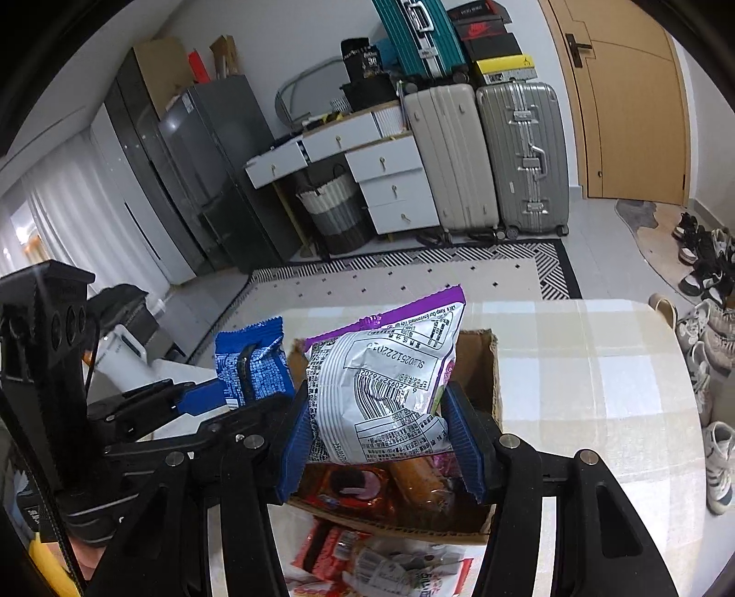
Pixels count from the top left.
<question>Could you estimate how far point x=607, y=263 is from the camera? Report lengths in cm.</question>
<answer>~95.6 centimetres</answer>
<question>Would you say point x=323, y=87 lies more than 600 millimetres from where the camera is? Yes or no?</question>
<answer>yes</answer>
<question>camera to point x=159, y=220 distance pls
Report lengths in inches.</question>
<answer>~77.6 inches</answer>
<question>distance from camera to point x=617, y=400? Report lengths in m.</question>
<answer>~0.196 metres</answer>
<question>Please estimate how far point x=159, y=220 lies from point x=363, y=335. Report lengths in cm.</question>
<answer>~297.8 centimetres</answer>
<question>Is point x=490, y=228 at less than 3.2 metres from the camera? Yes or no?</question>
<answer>yes</answer>
